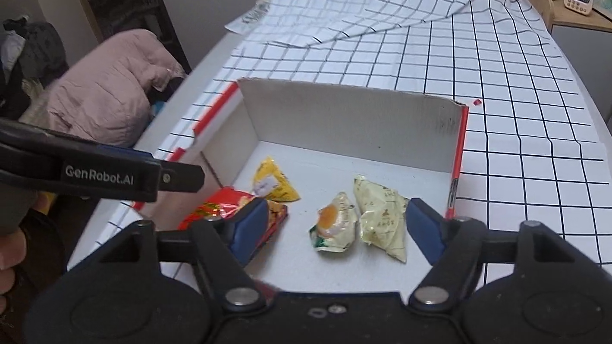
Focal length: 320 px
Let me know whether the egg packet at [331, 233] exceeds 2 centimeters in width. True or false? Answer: true
